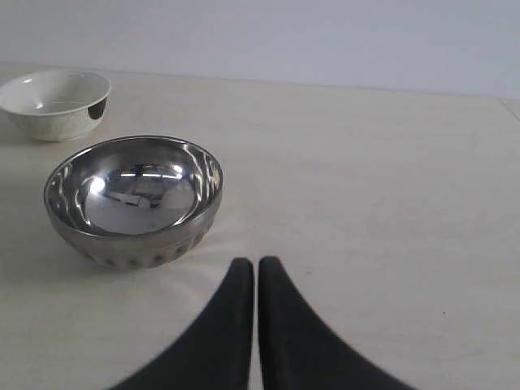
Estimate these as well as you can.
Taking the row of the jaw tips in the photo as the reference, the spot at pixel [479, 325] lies below it.
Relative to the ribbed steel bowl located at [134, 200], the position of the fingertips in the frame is lower.
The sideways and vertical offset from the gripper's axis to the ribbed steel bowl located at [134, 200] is 11.8 cm left and 8.5 cm down.
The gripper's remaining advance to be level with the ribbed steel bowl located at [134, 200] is 26.1 cm.
